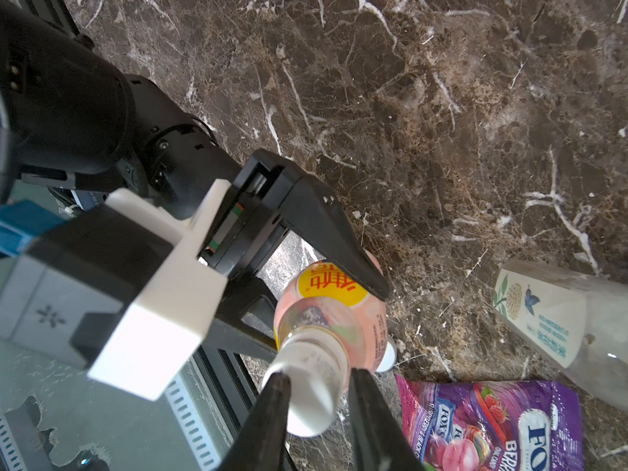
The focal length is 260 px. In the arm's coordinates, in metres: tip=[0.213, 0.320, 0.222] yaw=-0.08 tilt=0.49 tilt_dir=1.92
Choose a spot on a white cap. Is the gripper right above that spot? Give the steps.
White cap: at (312, 395)
Spot straight below the gripper: (322, 384)
Offset right in the picture ≈ -0.004 m
Offset up in the picture ≈ -0.004 m
Picture right, in the arm's axes = (cos(yaw), sin(yaw)) = (cos(-0.08), sin(-0.08)) = (0.997, -0.080)
Picture up, in the arm's axes = (-sin(yaw), cos(yaw)) = (0.080, 0.997)
Move = offset right * picture right + offset up * picture up = -0.004 * (0.997, -0.080) + (-0.004) * (0.080, 0.997) = (-0.004, -0.004) m
New position = tip + move = (0.213, 0.320) + (-0.004, -0.004) = (0.209, 0.316) m
Distance to move = sqrt((-0.004)^2 + (-0.004)^2) = 0.006 m
Lined up (within 0.02 m)? 0.006 < 0.02, so yes
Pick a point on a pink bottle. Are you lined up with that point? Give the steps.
Pink bottle: at (328, 326)
Spot straight below the gripper: (322, 384)
Offset right in the picture ≈ -0.004 m
Offset up in the picture ≈ 0.009 m
Picture right, in the arm's axes = (cos(yaw), sin(yaw)) = (cos(-0.08), sin(-0.08)) = (0.997, -0.080)
Picture up, in the arm's axes = (-sin(yaw), cos(yaw)) = (0.080, 0.997)
Move = offset right * picture right + offset up * picture up = -0.004 * (0.997, -0.080) + 0.009 * (0.080, 0.997) = (-0.003, 0.009) m
New position = tip + move = (0.213, 0.320) + (-0.003, 0.009) = (0.210, 0.329) m
Distance to move = sqrt((-0.003)^2 + 0.009^2) = 0.009 m
Lined up (within 0.02 m)? 0.009 < 0.02, so yes
